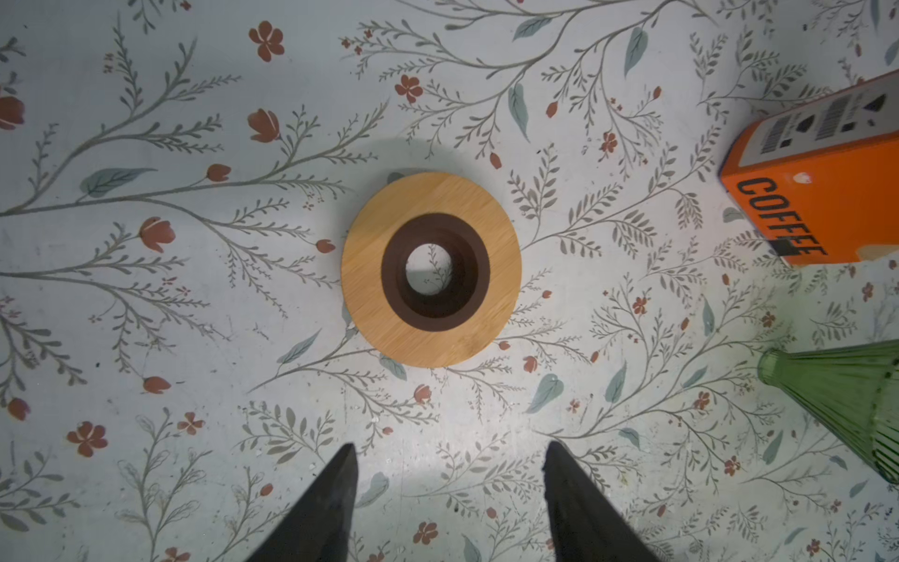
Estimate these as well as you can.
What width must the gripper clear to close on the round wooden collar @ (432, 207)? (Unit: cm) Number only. 9.9
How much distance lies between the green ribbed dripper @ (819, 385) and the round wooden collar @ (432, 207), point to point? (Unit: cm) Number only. 31.0
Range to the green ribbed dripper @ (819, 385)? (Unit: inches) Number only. 9.2
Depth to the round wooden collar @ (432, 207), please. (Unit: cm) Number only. 16.7
